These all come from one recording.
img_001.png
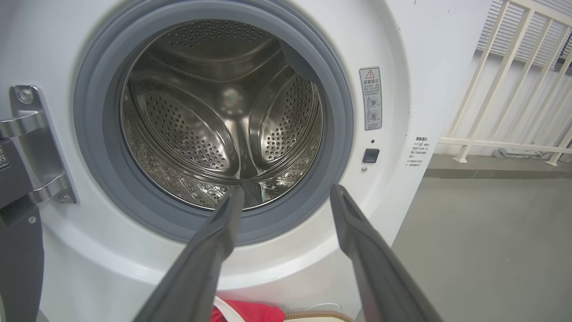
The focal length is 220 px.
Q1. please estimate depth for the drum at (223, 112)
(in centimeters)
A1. 61.7 cm

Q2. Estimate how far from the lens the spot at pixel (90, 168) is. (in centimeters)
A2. 25.5 cm

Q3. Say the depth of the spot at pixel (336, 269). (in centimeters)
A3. 42.4 cm

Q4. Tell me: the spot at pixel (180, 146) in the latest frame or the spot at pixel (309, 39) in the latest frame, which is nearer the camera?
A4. the spot at pixel (309, 39) in the latest frame

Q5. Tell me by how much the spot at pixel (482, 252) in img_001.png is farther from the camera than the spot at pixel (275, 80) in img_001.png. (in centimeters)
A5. 31.4 cm

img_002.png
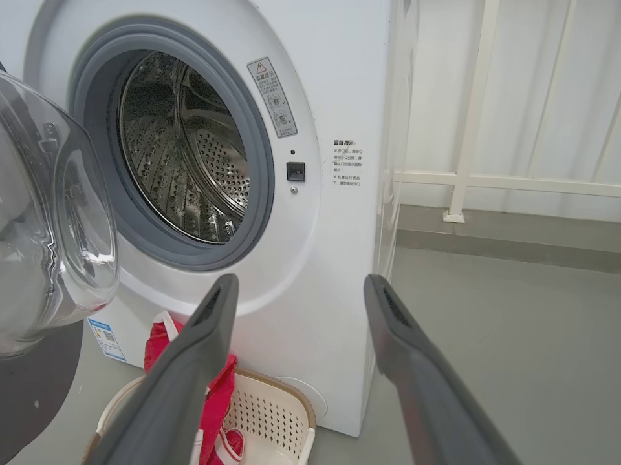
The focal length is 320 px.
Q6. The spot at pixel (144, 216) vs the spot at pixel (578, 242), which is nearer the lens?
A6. the spot at pixel (144, 216)

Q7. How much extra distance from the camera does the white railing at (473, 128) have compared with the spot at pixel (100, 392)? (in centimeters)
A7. 48.6 cm

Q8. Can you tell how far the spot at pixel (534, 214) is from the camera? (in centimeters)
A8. 132.8 cm

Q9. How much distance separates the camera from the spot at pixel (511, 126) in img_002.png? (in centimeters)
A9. 123.6 cm

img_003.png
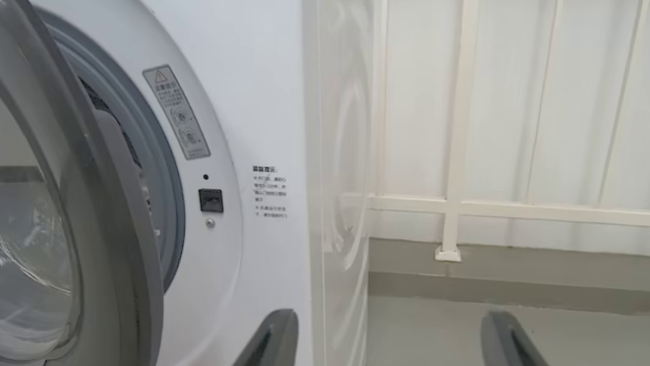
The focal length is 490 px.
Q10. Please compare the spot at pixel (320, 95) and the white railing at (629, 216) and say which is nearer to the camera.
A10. the spot at pixel (320, 95)

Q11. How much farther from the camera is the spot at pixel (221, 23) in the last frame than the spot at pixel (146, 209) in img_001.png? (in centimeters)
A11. 13.4 cm

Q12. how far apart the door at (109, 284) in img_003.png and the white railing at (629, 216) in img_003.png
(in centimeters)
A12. 138.7 cm

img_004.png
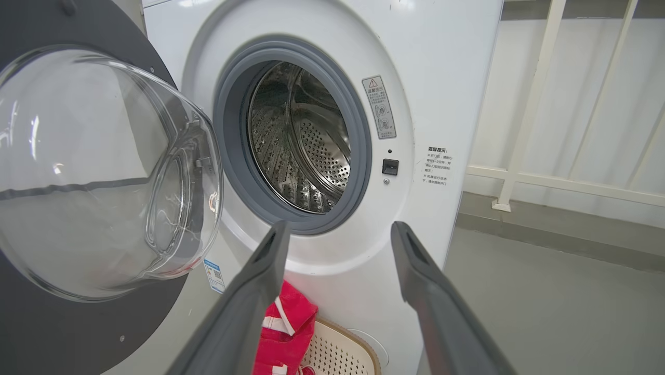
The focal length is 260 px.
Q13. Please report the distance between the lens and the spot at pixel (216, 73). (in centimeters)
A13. 46.8 cm

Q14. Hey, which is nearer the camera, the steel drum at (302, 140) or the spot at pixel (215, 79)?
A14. the spot at pixel (215, 79)

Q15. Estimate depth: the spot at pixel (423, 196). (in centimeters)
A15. 34.9 cm

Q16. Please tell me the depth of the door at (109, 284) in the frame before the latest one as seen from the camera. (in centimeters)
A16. 35.1 cm

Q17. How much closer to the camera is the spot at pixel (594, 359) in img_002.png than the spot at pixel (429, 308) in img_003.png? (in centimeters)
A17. 52.9 cm

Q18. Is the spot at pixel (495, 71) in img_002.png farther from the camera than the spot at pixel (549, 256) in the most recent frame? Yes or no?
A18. yes

